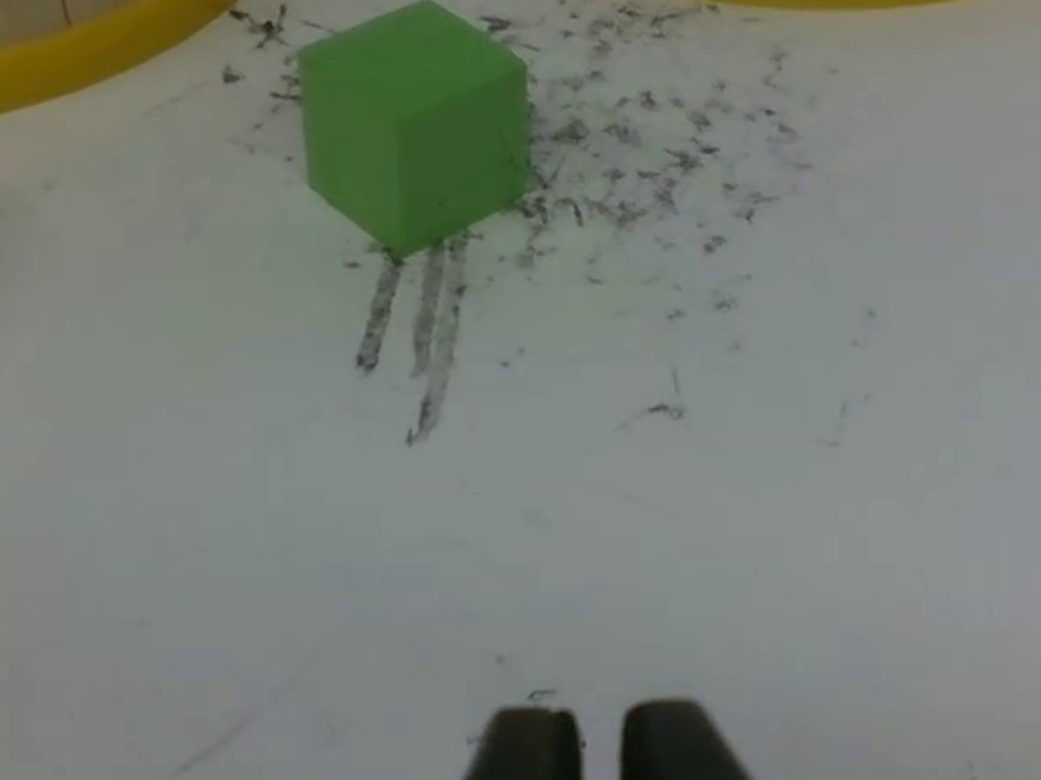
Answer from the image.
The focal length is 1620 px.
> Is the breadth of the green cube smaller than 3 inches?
yes
